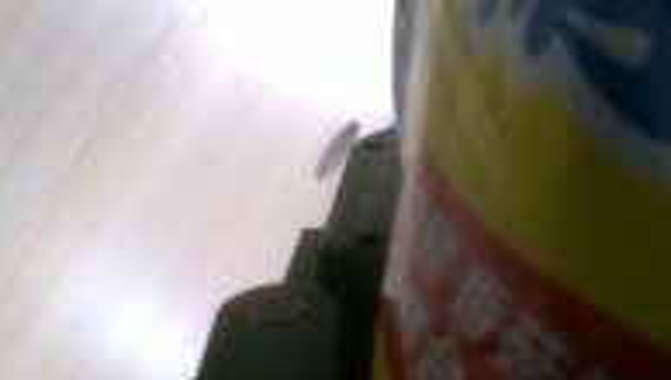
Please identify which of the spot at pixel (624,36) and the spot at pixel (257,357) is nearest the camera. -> the spot at pixel (624,36)
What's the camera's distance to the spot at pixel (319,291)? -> 0.089 meters
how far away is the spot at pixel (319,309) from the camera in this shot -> 0.086 meters
